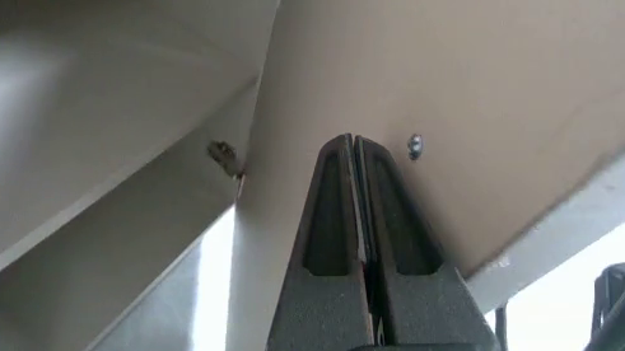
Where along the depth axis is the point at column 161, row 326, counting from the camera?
66.2 centimeters
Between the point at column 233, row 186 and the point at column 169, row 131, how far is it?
25.2 centimeters
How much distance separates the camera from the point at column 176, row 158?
66.8 centimeters
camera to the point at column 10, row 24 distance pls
43.1 centimeters
